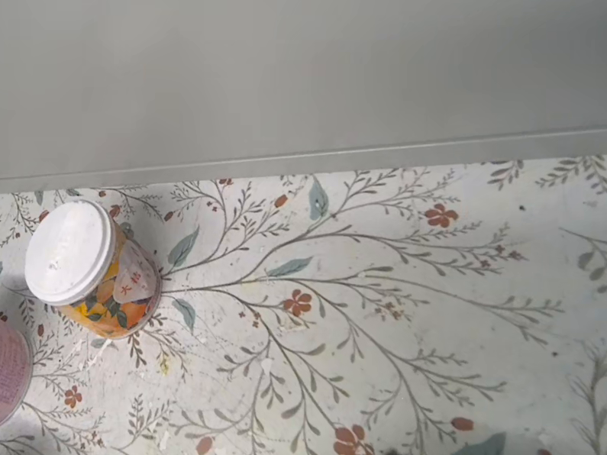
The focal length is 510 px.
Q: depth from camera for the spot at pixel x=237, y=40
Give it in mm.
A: around 261 millimetres
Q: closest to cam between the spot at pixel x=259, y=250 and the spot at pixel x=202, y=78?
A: the spot at pixel x=202, y=78
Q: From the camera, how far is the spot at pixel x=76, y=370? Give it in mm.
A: around 337 millimetres
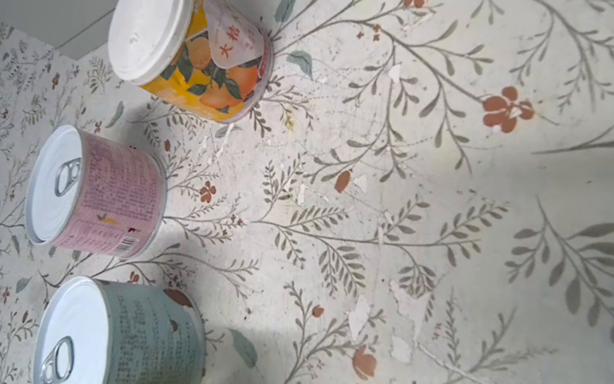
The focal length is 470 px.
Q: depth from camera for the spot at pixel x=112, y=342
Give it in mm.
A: around 225 millimetres
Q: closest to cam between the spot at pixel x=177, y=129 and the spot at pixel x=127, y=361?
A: the spot at pixel x=127, y=361
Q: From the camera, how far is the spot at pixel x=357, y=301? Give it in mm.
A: around 217 millimetres
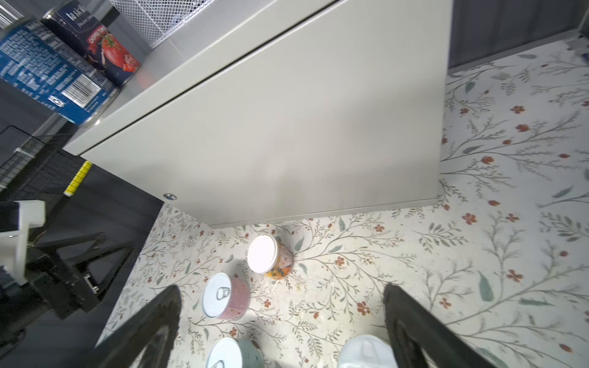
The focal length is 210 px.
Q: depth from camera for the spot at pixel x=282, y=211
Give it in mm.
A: around 439 millimetres
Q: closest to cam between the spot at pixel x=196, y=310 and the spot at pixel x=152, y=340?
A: the spot at pixel x=152, y=340
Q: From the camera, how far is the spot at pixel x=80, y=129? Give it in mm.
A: around 334 millimetres
